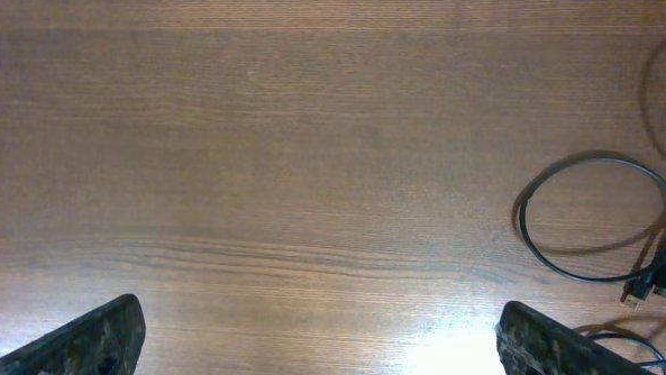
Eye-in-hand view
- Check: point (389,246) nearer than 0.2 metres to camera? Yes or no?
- No.
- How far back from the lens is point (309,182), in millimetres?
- 408 millimetres.
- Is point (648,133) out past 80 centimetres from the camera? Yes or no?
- No.
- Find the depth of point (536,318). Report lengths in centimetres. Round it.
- 8 centimetres.
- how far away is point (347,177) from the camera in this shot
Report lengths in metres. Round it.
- 0.41 metres.
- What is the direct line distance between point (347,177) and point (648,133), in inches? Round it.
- 13 inches.
